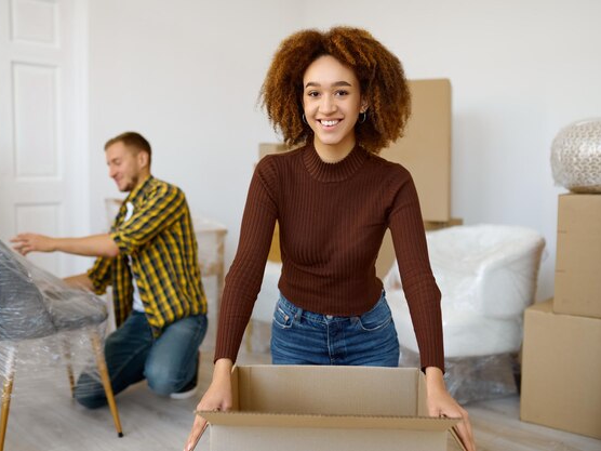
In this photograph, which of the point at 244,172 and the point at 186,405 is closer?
the point at 186,405

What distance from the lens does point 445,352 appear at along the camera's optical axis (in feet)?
8.08

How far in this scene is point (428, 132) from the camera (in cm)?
309

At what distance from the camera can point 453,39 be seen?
3.60 m

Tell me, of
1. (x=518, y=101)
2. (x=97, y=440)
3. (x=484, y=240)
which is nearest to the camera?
(x=97, y=440)

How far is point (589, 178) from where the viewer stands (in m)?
2.24

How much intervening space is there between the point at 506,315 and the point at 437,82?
1.13 m

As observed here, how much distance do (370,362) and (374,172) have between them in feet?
1.22

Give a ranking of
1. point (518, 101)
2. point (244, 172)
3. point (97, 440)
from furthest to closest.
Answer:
1. point (244, 172)
2. point (518, 101)
3. point (97, 440)

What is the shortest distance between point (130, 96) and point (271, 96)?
2443mm

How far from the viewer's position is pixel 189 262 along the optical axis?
249 centimetres

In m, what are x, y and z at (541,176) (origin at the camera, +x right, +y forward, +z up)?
(1.17, 3.32, 0.24)

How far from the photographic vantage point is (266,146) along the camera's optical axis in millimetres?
3445

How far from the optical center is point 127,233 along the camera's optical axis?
2.25 meters

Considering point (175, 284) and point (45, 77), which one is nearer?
point (175, 284)

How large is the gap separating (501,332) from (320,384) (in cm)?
169

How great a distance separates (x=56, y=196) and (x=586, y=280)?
7.97 feet

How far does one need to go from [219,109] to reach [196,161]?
354 millimetres

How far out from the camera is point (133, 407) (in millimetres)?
2510

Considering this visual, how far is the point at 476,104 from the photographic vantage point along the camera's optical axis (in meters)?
3.52

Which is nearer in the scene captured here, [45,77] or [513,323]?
[513,323]

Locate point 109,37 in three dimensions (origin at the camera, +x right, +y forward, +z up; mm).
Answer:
(-957, 3383, 943)

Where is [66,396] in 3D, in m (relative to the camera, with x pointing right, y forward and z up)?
(-0.90, 2.59, -0.66)
